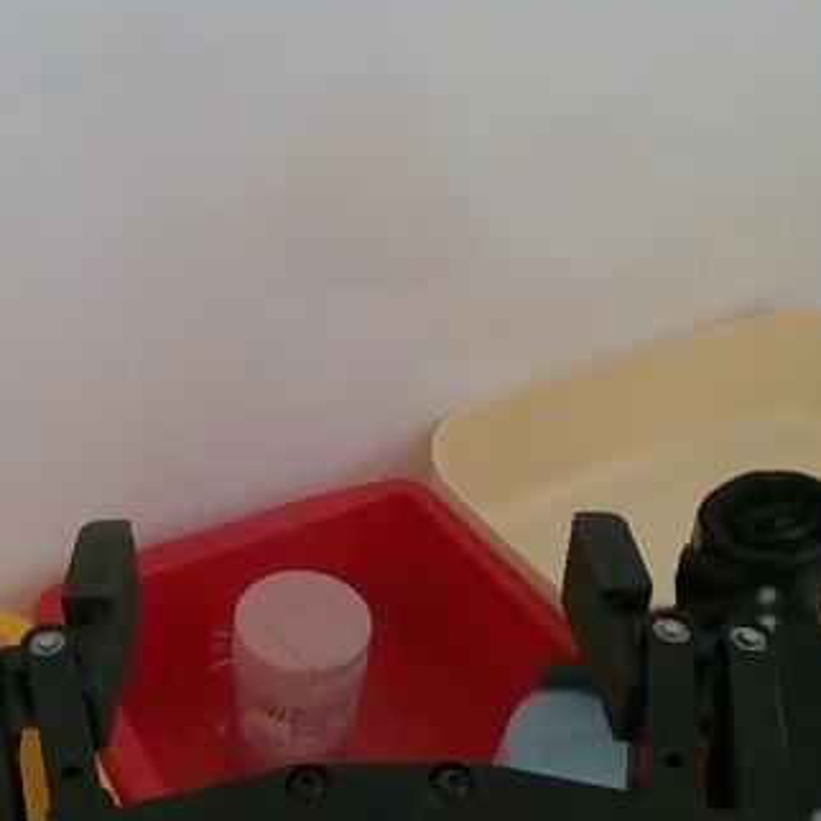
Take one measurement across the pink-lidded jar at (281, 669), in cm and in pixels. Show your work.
True size ~ 4.9 cm
Endpoints: (233, 669), (365, 669)
Size in the image = 365 - 233 = 132 px
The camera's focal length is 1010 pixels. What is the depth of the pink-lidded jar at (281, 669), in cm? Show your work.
Depth = focal length * true size / size in the image = 1010 * 4.9 / 132 = 37.5 cm
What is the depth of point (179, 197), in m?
0.34
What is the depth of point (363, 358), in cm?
44.7
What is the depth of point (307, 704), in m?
0.36
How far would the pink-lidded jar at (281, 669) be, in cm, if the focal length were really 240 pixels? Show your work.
Depth = focal length * true size / size in the image = 240 * 4.9 / 132 = 8.9 cm
